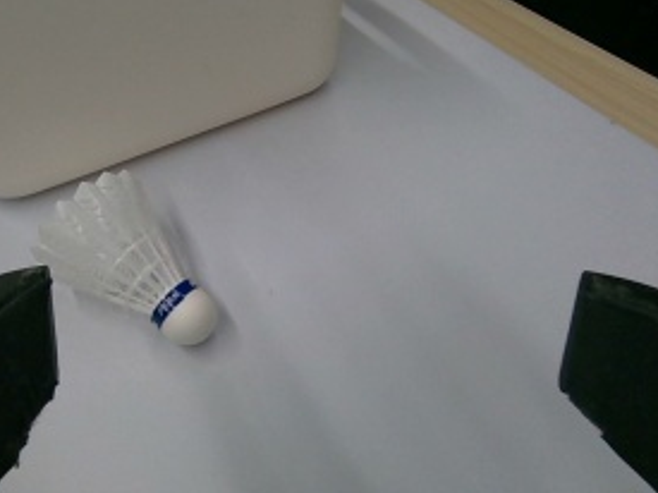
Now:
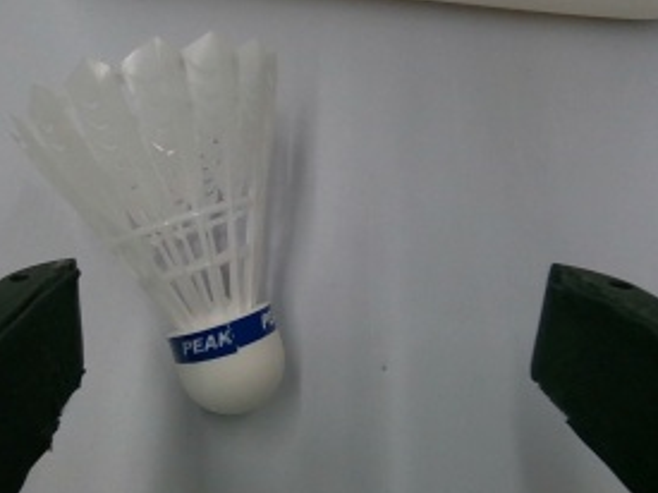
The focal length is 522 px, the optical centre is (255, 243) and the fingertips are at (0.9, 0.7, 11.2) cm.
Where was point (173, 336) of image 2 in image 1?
[151, 313]
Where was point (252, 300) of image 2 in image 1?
[180, 277]
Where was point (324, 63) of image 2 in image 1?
[170, 186]
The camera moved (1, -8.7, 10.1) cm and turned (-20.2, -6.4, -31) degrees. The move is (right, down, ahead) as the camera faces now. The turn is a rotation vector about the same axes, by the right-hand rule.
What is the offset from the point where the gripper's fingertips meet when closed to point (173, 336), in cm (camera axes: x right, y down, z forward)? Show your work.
Same point in image 1: (151, 313)
Lens distortion: small
With the camera's turn undone = (151, 313) rotated by (20.2, 6.4, 31) degrees = (234, 86)
Parallax in y = 86 - 336 = -250 px
Pixels from centre = 86 - 243 = -157 px
Depth = (focal length * move down - pixels from centre * move ahead) / parallax = (522 * (-8.7) - (-157) * 10.1) / (-250) = (-4541.4 - (-1585.7)) / (-250) = -2955.7 / (-250) = 11.8 cm
Right of the camera = (x - centre x) * depth / focal length = (173 - 255) * 11.8 / 522 = -1.9 cm
Down from the camera = (y - centre y) * depth / focal length = (336 - 243) * 11.8 / 522 = 2.1 cm
From the fingertips = (right, down, depth) - fingertips = (-1.9, 2.1, 11.8) - (0.9, 0.7, 11.2) = (-2.8, 1.4, 0.6) cm
Between the fingers? maybe
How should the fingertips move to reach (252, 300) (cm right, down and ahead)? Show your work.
Same point in image 1: (180, 277)
Lens distortion: small
With the camera's turn undone = (180, 277) rotated by (20.2, 6.4, 31) degrees = (278, 68)
Parallax in y = 68 - 300 = -232 px
Pixels from centre = 68 - 243 = -175 px
Depth = (focal length * move down - pixels from centre * move ahead) / parallax = (522 * (-8.7) - (-175) * 10.1) / (-232) = (-4541.4 - (-1767.5)) / (-232) = -2773.9 / (-232) = 12.0 cm
Right of the camera = (x - centre x) * depth / focal length = (252 - 255) * 12.0 / 522 = -0.1 cm
Down from the camera = (y - centre y) * depth / focal length = (300 - 243) * 12.0 / 522 = 1.3 cm
From the fingertips = (right, down, depth) - fingertips = (-0.1, 1.3, 12.0) - (0.9, 0.7, 11.2) = (-1.0, 0.6, 0.8) cm
Between the fingers? yes
